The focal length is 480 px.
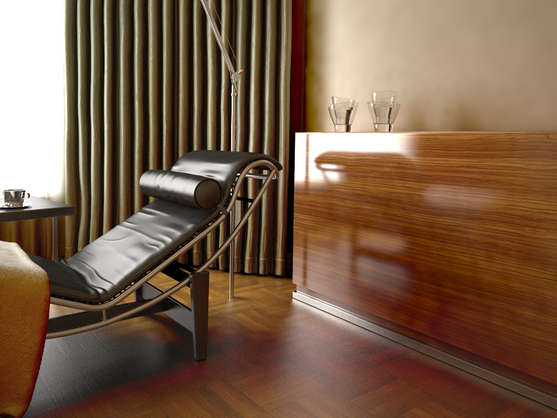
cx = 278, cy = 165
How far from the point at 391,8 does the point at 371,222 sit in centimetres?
119

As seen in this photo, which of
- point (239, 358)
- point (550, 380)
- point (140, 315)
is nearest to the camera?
point (550, 380)

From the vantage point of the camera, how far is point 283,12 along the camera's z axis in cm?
295

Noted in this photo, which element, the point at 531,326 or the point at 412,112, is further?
the point at 412,112

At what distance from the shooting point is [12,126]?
304 centimetres

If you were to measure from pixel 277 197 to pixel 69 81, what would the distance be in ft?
5.11

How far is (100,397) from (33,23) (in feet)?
8.15

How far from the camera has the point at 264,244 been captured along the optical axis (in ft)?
9.77

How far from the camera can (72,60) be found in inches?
124

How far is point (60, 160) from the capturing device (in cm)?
325

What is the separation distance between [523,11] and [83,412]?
7.32 ft

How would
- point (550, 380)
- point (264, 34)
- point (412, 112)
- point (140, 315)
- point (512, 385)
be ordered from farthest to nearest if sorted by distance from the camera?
point (264, 34) → point (412, 112) → point (140, 315) → point (512, 385) → point (550, 380)

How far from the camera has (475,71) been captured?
2.21m

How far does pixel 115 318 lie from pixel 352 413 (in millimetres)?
851

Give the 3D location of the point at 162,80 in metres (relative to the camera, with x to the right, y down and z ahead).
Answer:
(-0.76, -0.56, 3.15)

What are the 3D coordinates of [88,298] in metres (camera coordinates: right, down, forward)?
(-0.64, 0.45, 1.62)

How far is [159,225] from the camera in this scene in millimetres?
2003

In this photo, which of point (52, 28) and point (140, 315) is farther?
point (52, 28)

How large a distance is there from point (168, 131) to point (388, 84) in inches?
55.6

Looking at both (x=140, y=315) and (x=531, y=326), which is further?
(x=140, y=315)

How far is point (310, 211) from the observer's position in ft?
8.08

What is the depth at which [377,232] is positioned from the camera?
2116mm

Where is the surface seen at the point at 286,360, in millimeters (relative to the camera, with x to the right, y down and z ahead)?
(33, 756, 1864)
